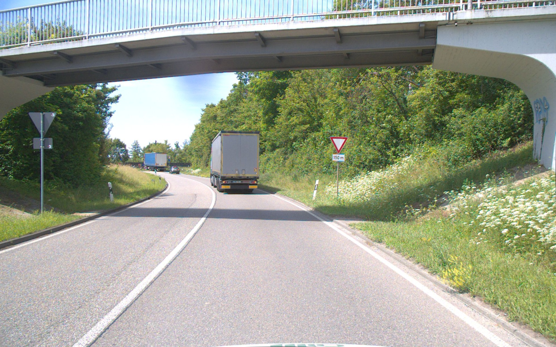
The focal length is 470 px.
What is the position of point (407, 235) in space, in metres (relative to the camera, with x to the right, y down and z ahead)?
(2.69, 1.32, 10.03)

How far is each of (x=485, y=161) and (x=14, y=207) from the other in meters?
16.8

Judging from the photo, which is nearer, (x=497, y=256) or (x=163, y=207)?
(x=497, y=256)

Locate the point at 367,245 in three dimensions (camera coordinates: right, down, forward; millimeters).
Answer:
(1792, 1494, 9833)

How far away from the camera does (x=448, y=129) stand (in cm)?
2011

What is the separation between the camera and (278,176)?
4789 centimetres

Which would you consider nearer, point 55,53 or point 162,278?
point 162,278

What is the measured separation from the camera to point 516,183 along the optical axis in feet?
39.9

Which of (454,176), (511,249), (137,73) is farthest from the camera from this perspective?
(137,73)

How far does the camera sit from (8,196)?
1867cm

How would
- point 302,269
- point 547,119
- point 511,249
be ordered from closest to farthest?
1. point 302,269
2. point 511,249
3. point 547,119

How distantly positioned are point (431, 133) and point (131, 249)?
1744 cm

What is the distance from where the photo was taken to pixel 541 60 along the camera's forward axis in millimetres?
11628

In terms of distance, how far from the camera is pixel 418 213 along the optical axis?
14023mm

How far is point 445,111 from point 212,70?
11.9 metres

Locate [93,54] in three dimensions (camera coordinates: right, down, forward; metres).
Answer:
(-6.17, -3.63, 15.28)

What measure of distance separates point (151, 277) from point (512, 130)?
15.2 metres

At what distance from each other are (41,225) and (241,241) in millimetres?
5514

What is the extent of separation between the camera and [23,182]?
21089mm

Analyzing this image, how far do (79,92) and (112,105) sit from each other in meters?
6.13

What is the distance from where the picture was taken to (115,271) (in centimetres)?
706

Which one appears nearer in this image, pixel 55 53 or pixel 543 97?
pixel 543 97

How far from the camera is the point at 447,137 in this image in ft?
68.1
